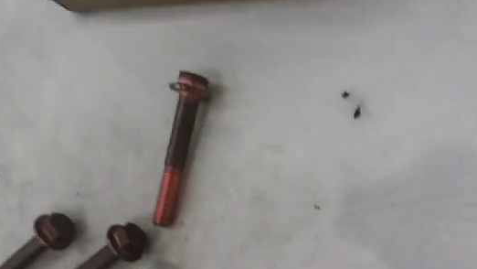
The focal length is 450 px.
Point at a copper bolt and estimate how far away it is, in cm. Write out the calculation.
Location: (192, 85)
Endpoints: (173, 221), (191, 74)
Size in pixels = sqrt((191 - 173)**2 + (221 - 74)**2) = 148 px
True size ~ 7.2 cm
Distance from the camera = focal length * true size / size in pixels = 450 * 7.2 / 148 = 21.9 cm
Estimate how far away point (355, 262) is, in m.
0.20
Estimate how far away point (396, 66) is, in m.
0.20
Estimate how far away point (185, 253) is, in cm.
22.2
